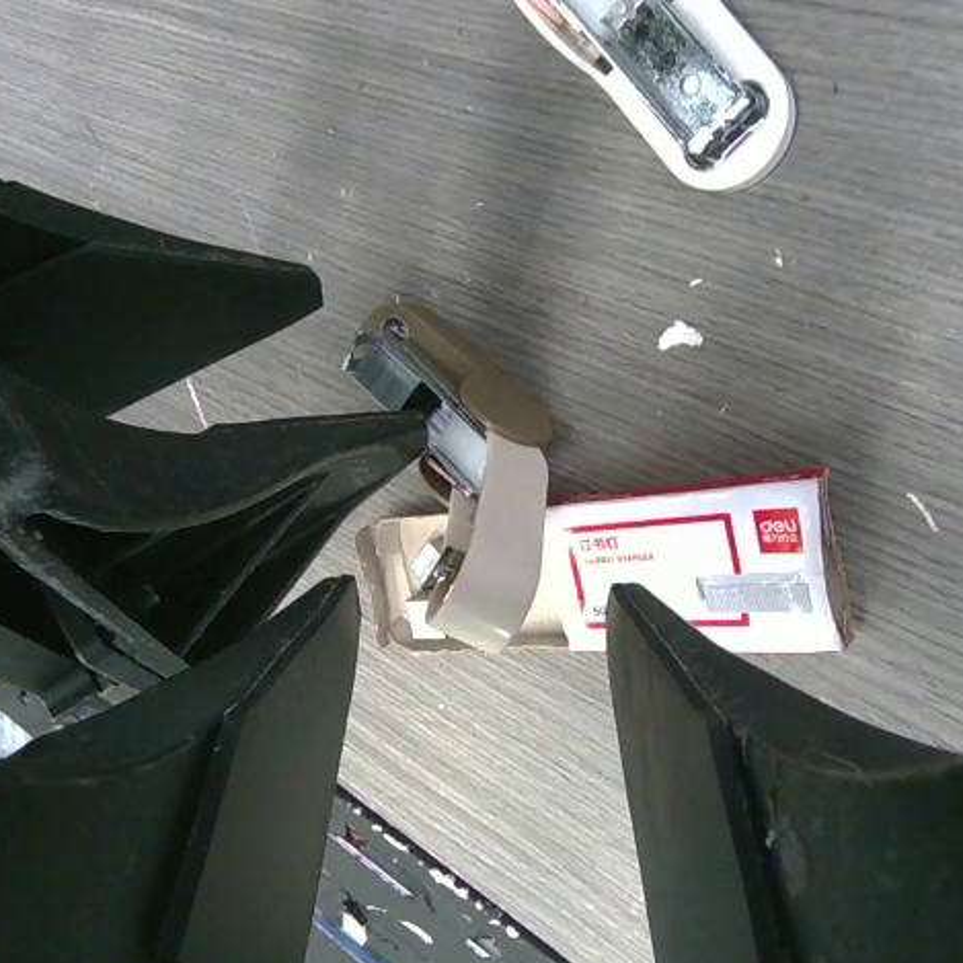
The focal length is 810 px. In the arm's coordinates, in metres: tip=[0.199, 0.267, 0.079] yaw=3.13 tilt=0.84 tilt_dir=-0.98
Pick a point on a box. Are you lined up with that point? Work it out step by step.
Box: at (738, 553)
Going straight down, the gripper lands at: (533, 571)
Gap right in the picture ≈ 0.032 m
Gap up in the picture ≈ 0.000 m
Picture right, in the arm's axes = (cos(yaw), sin(yaw)) = (cos(3.13), sin(3.13)) = (-1.000, 0.012)
Picture up, in the arm's axes = (-sin(yaw), cos(yaw)) = (-0.012, -1.000)
Move = gap right * picture right + gap up * picture up = 0.032 * (-1.000, 0.012) + 0.000 * (-0.012, -1.000) = (-0.032, 0.000) m
Target = tip + move = (0.199, 0.267) + (-0.032, 0.000) = (0.167, 0.267) m
Distance to move = sqrt((-0.032)^2 + 0.000^2) = 0.032 m
Lined up (within 0.02 m)? 0.032 >= 0.02, so no
